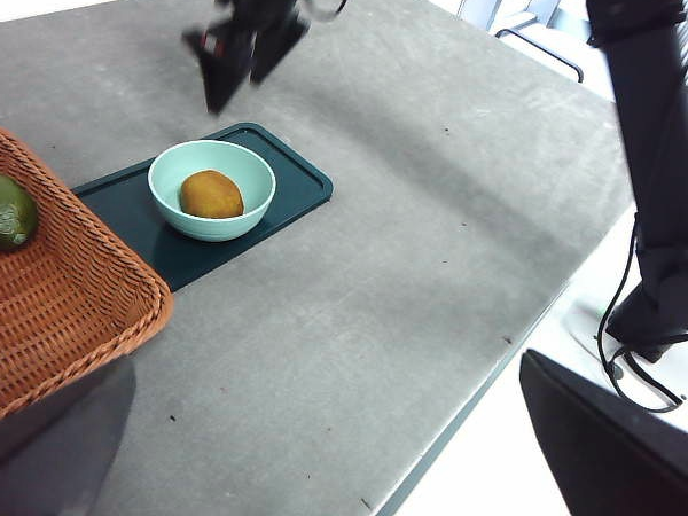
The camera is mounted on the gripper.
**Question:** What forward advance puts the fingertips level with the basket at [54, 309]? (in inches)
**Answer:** 11.1 in

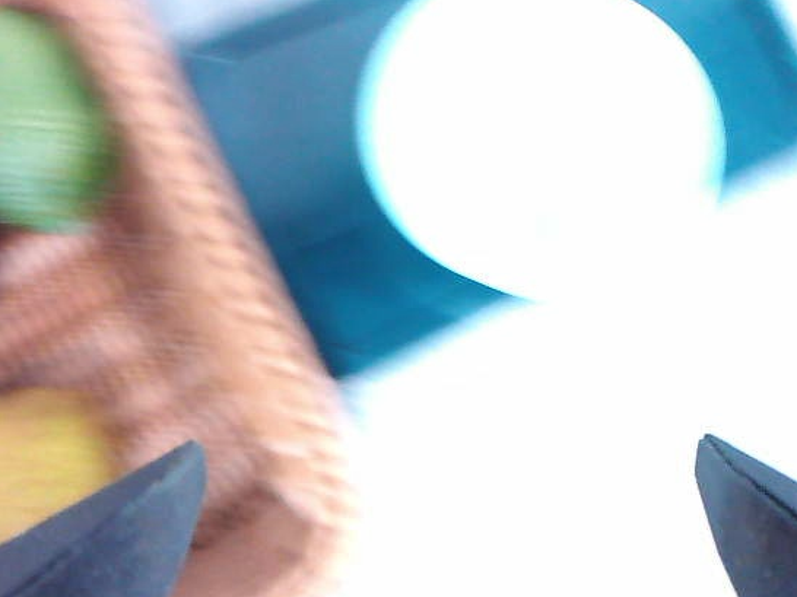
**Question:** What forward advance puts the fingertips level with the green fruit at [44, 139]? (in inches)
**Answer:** 4.7 in

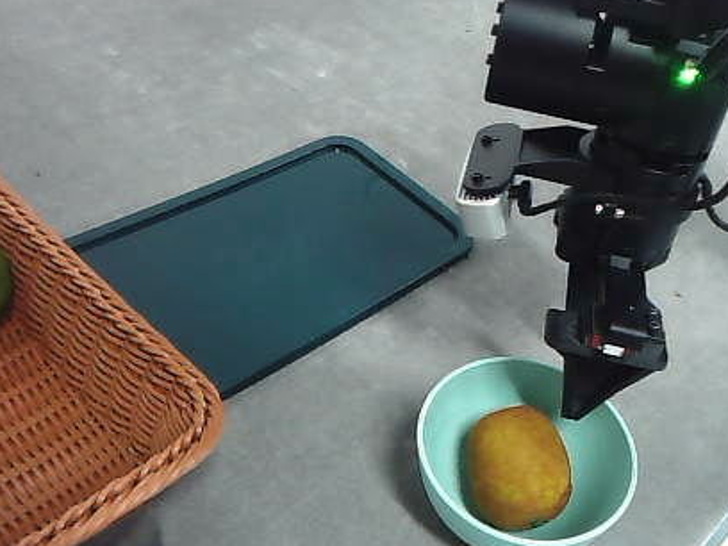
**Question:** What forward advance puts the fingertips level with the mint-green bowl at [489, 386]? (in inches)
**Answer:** 12.9 in

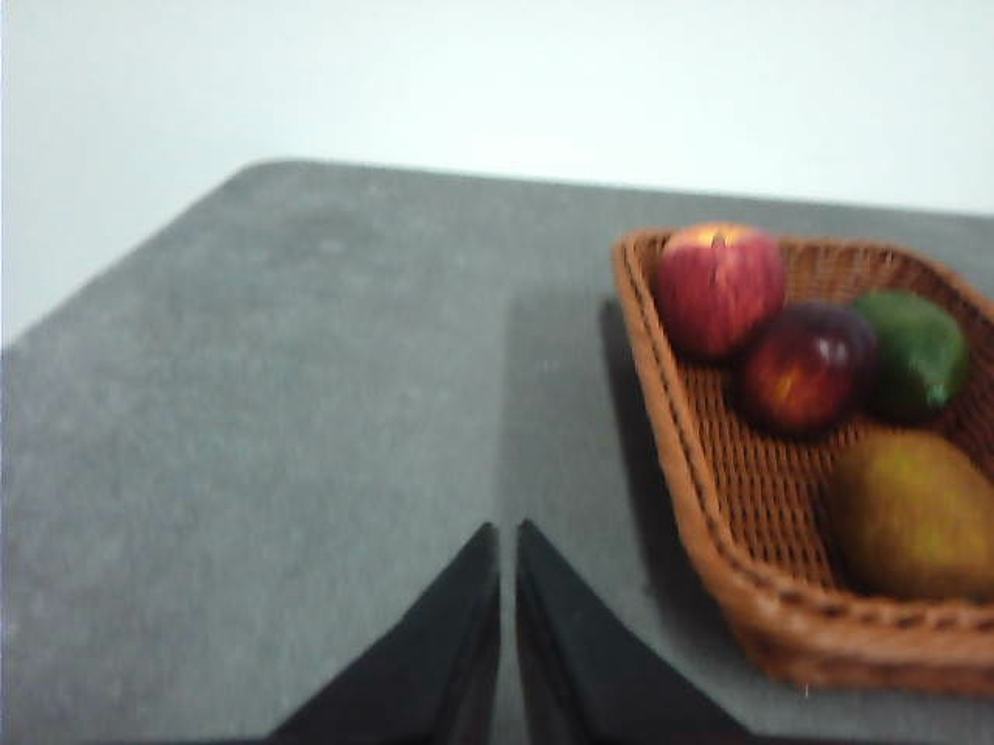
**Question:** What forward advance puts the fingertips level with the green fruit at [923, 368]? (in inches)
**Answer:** 8.1 in

